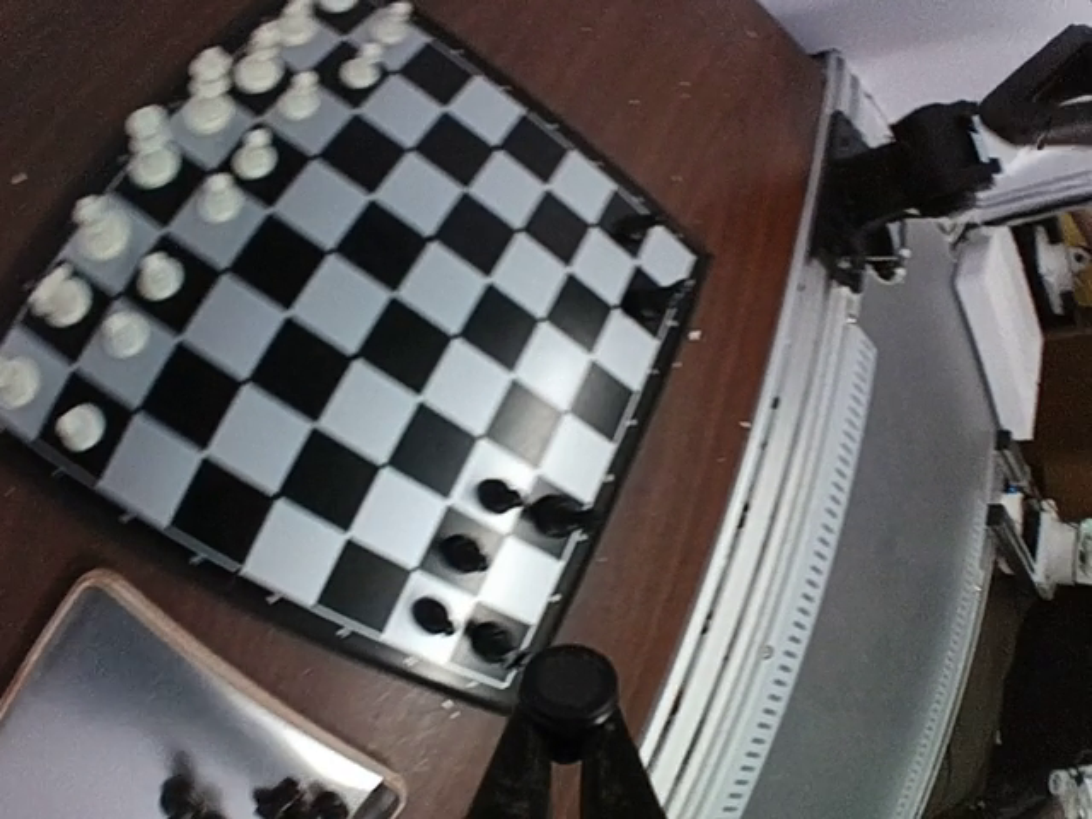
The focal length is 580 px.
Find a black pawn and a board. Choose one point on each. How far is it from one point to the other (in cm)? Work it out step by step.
Black pawn: pixel (461, 550), depth ≈ 23.2 cm
Board: pixel (437, 307), depth ≈ 23.8 cm
Offset in the image plane ≈ 10.2 cm
Depth offset = 23.8 - 23.2 = 0.6 cm
Distance = √(offset in the image plane² + depth offset²) = √(10.2² + 0.6²) = 10.2 cm
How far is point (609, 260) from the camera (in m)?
0.289
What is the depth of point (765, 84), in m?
0.418
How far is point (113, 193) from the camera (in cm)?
16.6
